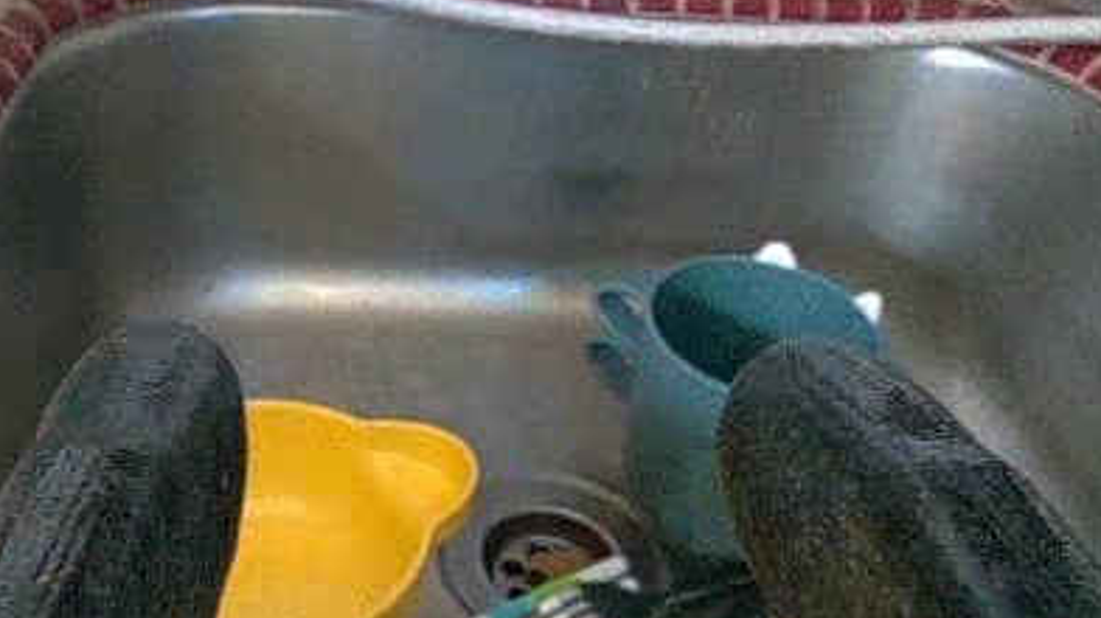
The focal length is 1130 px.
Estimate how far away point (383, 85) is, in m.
0.455
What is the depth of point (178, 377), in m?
0.093
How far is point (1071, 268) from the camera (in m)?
0.418
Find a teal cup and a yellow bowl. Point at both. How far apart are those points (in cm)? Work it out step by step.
Teal cup: pixel (686, 330), depth: about 41.6 cm
Yellow bowl: pixel (355, 498), depth: about 37.6 cm
Gap in the image plane: about 13.2 cm
Depth gap = 41.6 - 37.6 = 4.0 cm
Distance = sqrt(gap in the image plane^2 + depth gap^2) = sqrt(13.2^2 + 4.0^2) = 13.8 cm
